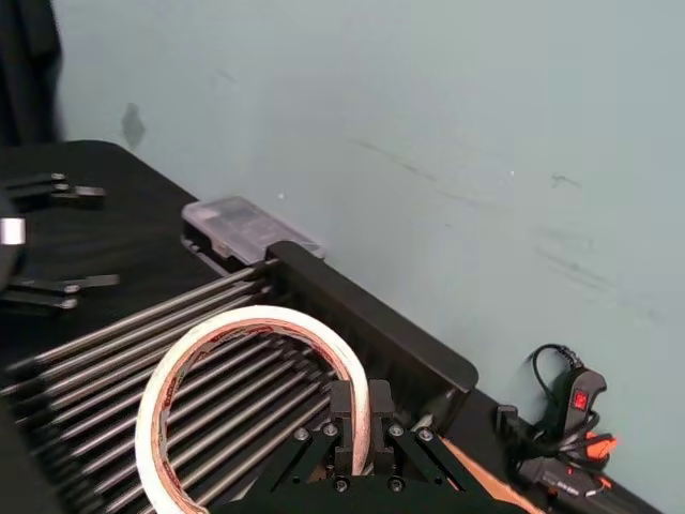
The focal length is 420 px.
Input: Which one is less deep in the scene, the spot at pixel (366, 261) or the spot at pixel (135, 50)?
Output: Going with the spot at pixel (366, 261).
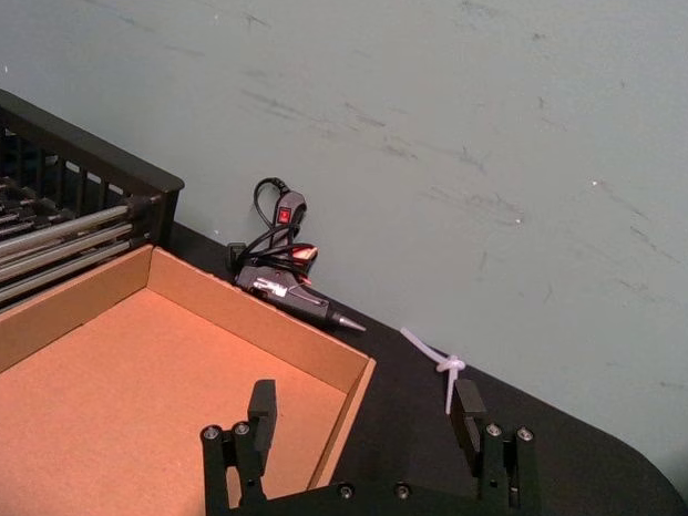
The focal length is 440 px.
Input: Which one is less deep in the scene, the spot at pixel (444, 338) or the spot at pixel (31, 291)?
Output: Going with the spot at pixel (31, 291).
